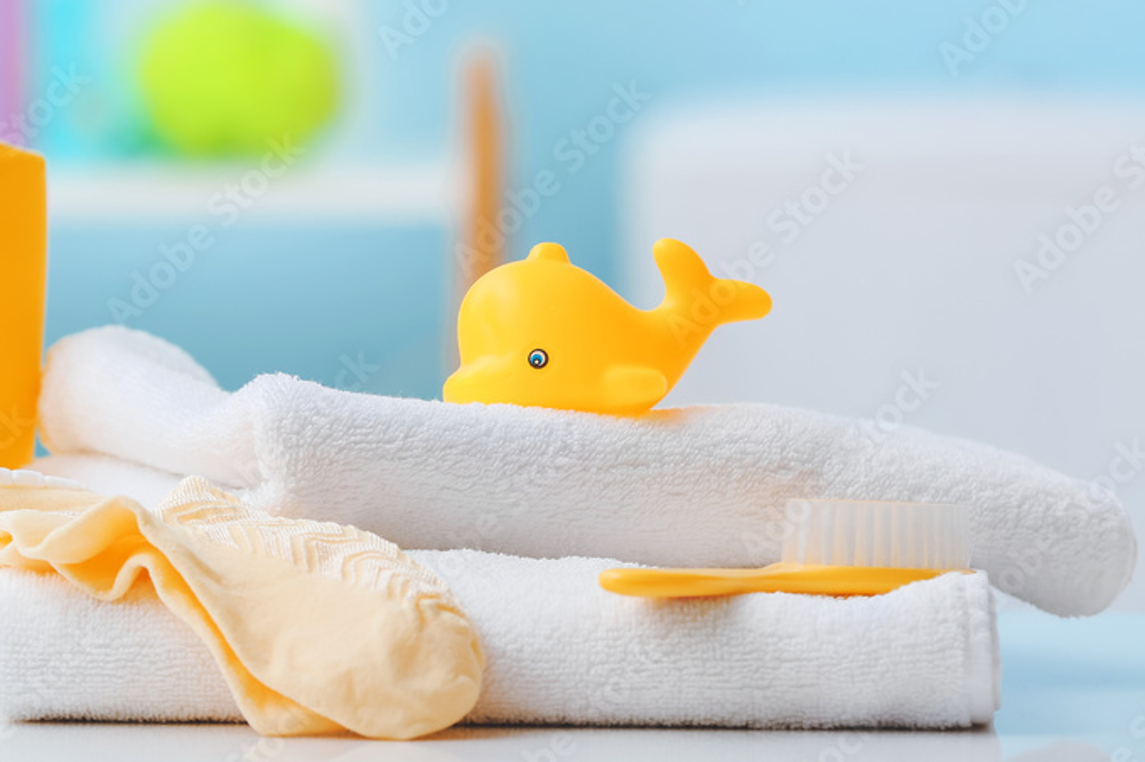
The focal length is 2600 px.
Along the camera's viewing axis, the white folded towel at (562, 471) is 76.0 centimetres out.
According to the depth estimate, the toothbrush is 73.4 centimetres from the camera.
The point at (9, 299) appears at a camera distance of 82.0 centimetres.
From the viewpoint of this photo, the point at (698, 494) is 76.9 centimetres away.
